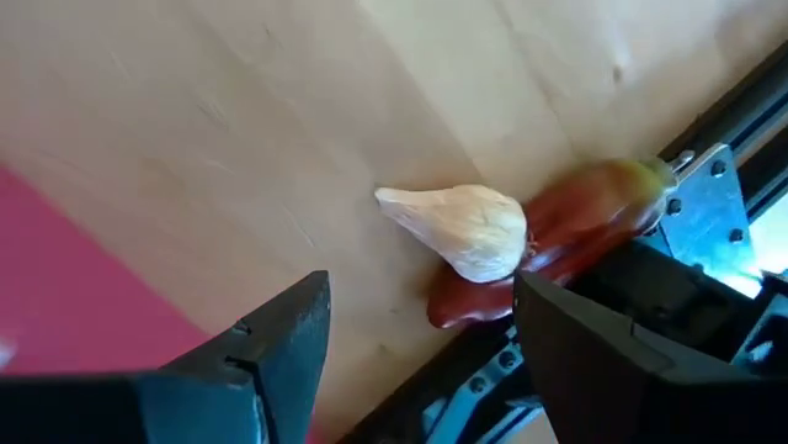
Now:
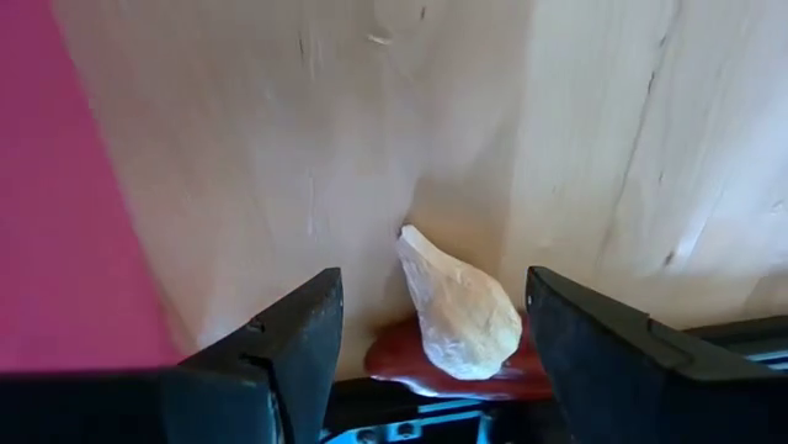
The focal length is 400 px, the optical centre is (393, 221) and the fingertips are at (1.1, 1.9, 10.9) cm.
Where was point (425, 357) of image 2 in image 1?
[472, 281]
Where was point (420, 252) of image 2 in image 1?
[400, 202]
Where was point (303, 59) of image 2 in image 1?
[212, 120]
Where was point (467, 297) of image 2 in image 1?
[458, 210]
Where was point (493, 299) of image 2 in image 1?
[479, 198]
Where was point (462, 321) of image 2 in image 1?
[465, 229]
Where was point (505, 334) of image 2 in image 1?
[505, 218]
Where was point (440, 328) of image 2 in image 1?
[452, 247]
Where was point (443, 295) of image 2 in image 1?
[439, 220]
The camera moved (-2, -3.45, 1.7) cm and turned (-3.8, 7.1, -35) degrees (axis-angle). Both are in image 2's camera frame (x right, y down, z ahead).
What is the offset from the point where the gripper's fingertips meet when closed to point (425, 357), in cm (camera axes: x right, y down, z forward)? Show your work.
Match in image 1: (472, 281)
Lens distortion: small
Corrected for the turn = (472, 281) rotated by (3.8, -7.1, 35) degrees = (384, 274)
Shift in y = 274 − 357 = -83 px
Pixels from centre = 274 − 221 = 53 px
Depth = (focal length × move down − pixels from centre × move ahead) ÷ shift = (400 × (-3.45) − 53 × 1.7) ÷ (-83) = (-1380 − 90.1) ÷ (-83) = -1470.1 ÷ (-83) = 17.7 cm
Right of the camera = (x − centre x) × depth ÷ focal length = (425 − 393) × 17.7 ÷ 400 = 1.4 cm
Down from the camera = (y − centre y) × depth ÷ focal length = (357 − 221) × 17.7 ÷ 400 = 6.0 cm
Offset = (right, down, depth) − fingertips = (1.4, 6.0, 17.7) − (1.1, 1.9, 10.9) = (0.3, 4.1, 6.8) cm
Would closing now pinch that exact spot? no
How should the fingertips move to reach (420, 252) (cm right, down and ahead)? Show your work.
Match in image 1: (400, 202)
Lens distortion: small
Corrected for the turn = (400, 202) rotated by (3.8, -7.1, 35) degrees = (371, 170)
Shift in y = 170 − 252 = -82 px
Pixels from centre = 170 − 221 = -51 px
Depth = (focal length × move down − pixels from centre × move ahead) ÷ shift = (400 × (-3.45) − (-51) × 1.7) ÷ (-82) = (-1380 − (-86.7)) ÷ (-82) = -1293.3 ÷ (-82) = 15.8 cm
Right of the camera = (x − centre x) × depth ÷ focal length = (420 − 393) × 15.8 ÷ 400 = 1.1 cm
Down from the camera = (y − centre y) × depth ÷ focal length = (252 − 221) × 15.8 ÷ 400 = 1.2 cm
Offset = (right, down, depth) − fingertips = (1.1, 1.2, 15.8) − (1.1, 1.9, 10.9) = (0.0, -0.7, 4.9) cm
Would closing now pinch that exact spot? no
